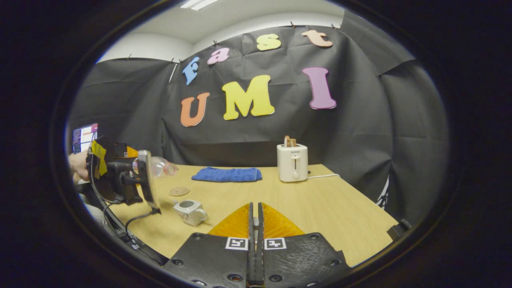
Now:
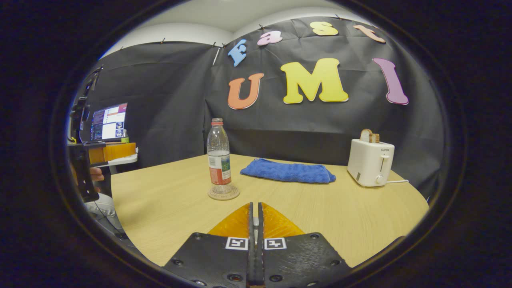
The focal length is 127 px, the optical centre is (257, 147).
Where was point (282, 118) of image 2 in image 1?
[222, 132]
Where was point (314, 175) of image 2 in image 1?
[243, 176]
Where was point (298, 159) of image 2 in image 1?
[238, 165]
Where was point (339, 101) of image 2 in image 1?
[267, 114]
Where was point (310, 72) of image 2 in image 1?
[245, 90]
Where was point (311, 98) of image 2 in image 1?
[244, 114]
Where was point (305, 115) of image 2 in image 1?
[241, 128]
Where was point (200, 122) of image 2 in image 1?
[159, 139]
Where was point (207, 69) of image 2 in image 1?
[163, 87]
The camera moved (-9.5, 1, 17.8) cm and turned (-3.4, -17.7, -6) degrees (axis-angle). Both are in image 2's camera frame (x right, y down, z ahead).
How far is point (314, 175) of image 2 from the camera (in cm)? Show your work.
Same point in image 1: (243, 176)
Lens distortion: too large to triangulate
Depth by eye: about 41.6 cm
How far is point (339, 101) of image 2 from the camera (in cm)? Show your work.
Same point in image 1: (267, 114)
Lens distortion: too large to triangulate
Depth by eye: about 49.6 cm
